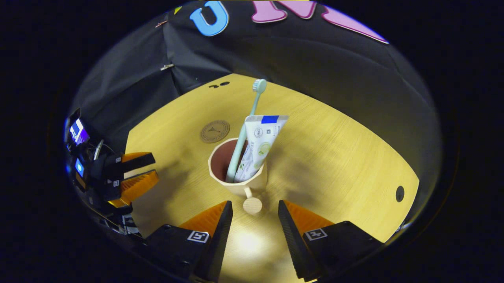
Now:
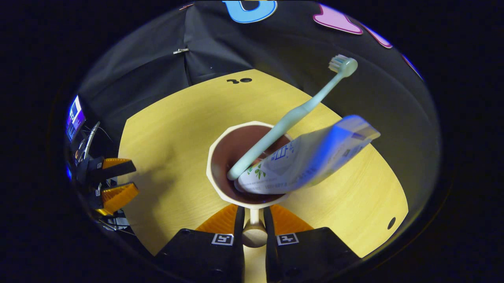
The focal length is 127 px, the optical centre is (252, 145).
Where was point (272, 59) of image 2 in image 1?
[243, 62]
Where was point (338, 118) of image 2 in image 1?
[307, 99]
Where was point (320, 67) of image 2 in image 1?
[279, 60]
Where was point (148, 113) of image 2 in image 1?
[147, 123]
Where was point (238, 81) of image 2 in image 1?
[218, 85]
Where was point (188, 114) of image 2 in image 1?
[180, 117]
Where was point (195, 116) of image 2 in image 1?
[185, 117]
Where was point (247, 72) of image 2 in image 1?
[226, 76]
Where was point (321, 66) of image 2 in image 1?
[278, 58]
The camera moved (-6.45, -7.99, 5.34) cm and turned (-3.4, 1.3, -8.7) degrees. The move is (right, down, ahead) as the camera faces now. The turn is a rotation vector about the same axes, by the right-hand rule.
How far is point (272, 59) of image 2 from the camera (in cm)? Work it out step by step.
Match in image 1: (243, 62)
Lens distortion: too large to triangulate
Depth by eye ~ 41.9 cm
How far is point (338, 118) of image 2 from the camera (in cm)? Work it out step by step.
Match in image 1: (307, 99)
Lens distortion: too large to triangulate
Depth by eye ~ 33.3 cm
